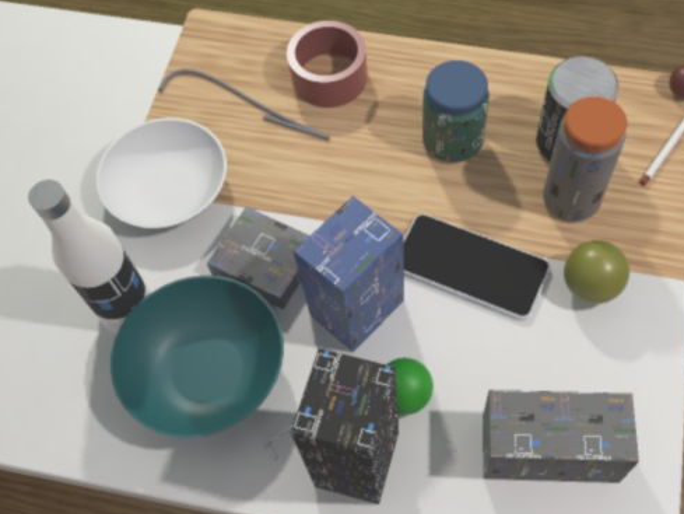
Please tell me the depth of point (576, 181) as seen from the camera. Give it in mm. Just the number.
866
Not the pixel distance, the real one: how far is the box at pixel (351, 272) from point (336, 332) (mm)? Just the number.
128
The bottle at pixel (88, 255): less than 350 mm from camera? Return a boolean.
False
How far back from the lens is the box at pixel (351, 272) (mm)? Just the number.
767
